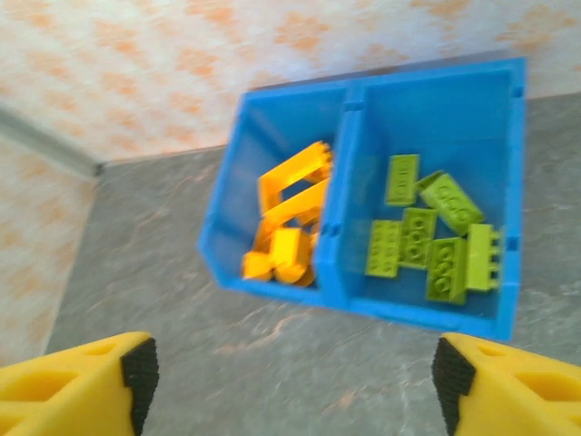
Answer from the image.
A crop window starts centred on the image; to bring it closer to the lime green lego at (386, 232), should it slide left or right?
right
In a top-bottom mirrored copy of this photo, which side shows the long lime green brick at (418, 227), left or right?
right
